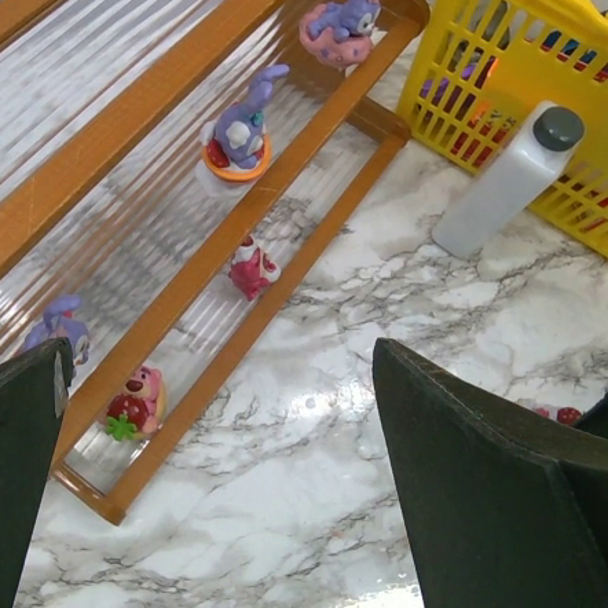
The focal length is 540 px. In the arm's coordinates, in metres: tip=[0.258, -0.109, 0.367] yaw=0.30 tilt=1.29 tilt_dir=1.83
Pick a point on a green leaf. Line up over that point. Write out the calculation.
Green leaf: pixel (121, 429)
Going straight down, the gripper lands at: (191, 466)
Offset right in the picture ≈ -0.055 m
Offset up in the picture ≈ 0.021 m
Picture right, in the arm's axes = (cos(yaw), sin(yaw)) = (cos(0.30), sin(0.30)) = (0.955, 0.296)
Picture up, in the arm's axes = (-sin(yaw), cos(yaw)) = (-0.296, 0.955)
Move = offset right × picture right + offset up × picture up = -0.055 × (0.955, 0.296) + 0.021 × (-0.296, 0.955) = (-0.059, 0.004) m
Goal = tip + move = (0.258, -0.109) + (-0.059, 0.004) = (0.199, -0.105) m
Distance to move = √((-0.059)² + 0.004²) = 0.059 m
Lined up before the move (within 0.02 m)? 0.059 ≥ 0.02, so no
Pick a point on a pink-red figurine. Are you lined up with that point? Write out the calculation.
Pink-red figurine: pixel (253, 268)
Going straight down, the gripper lands at: (191, 466)
Offset right in the picture ≈ 0.048 m
Offset up in the picture ≈ 0.160 m
Picture right, in the arm's axes = (cos(yaw), sin(yaw)) = (cos(0.30), sin(0.30)) = (0.955, 0.296)
Picture up, in the arm's axes = (-sin(yaw), cos(yaw)) = (-0.296, 0.955)
Move = offset right × picture right + offset up × picture up = 0.048 × (0.955, 0.296) + 0.160 × (-0.296, 0.955) = (-0.002, 0.167) m
Goal = tip + move = (0.258, -0.109) + (-0.002, 0.167) = (0.256, 0.058) m
Distance to move = √((-0.002)² + 0.167²) = 0.167 m
Lined up (within 0.02 m)? 0.167 ≥ 0.02, so no
